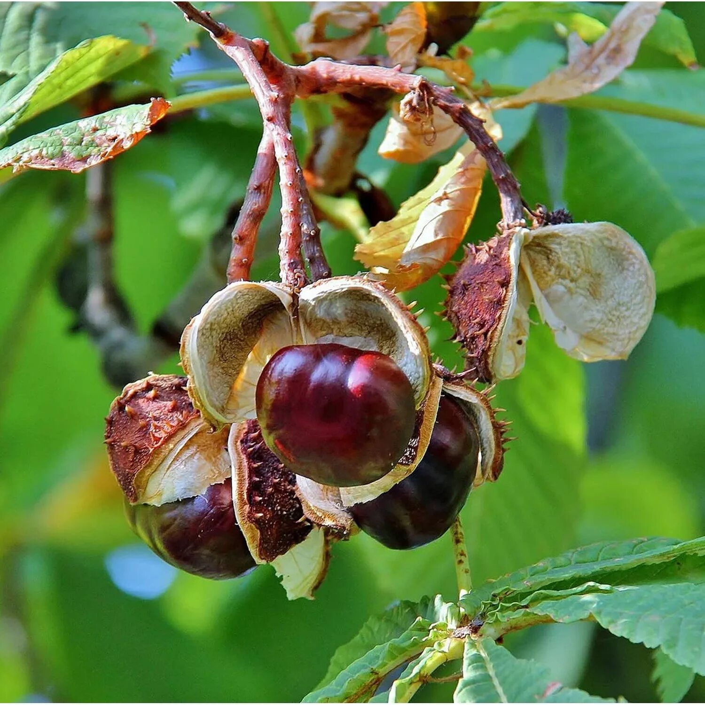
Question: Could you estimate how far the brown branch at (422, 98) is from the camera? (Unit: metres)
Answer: 0.301 m

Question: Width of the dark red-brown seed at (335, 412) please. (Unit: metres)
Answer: 0.030 m

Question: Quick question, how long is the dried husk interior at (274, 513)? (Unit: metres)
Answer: 0.039 m

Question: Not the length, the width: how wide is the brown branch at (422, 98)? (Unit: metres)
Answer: 0.006 m

